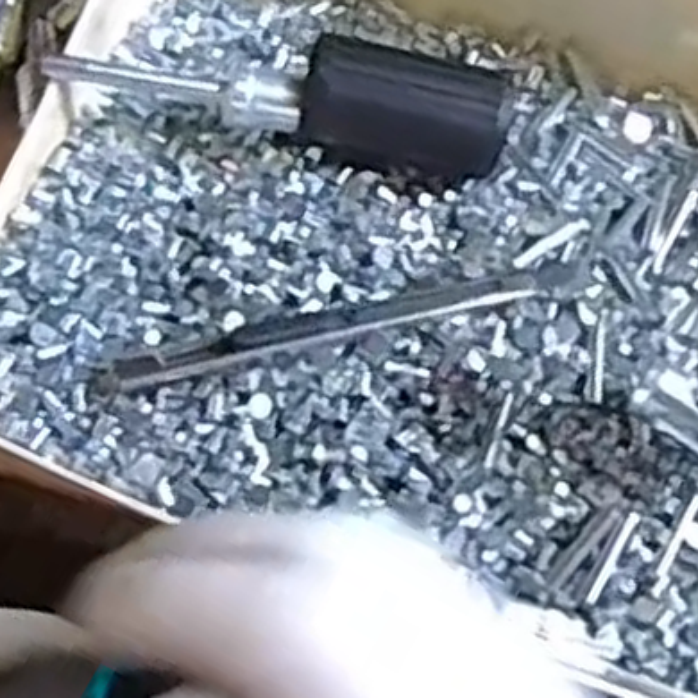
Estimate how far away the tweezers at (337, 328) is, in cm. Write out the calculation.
Opposite edges: (97, 377), (577, 270)
Real span across the view ≈ 14.0 cm
Span in pixels = √((577 - 97)² + (377 - 270)²) = 492 px
Focal length ≈ 1240 px
Distance from the camera = focal length × real span / span in pixels = 1240 × 14.0 / 492 = 35.3 cm
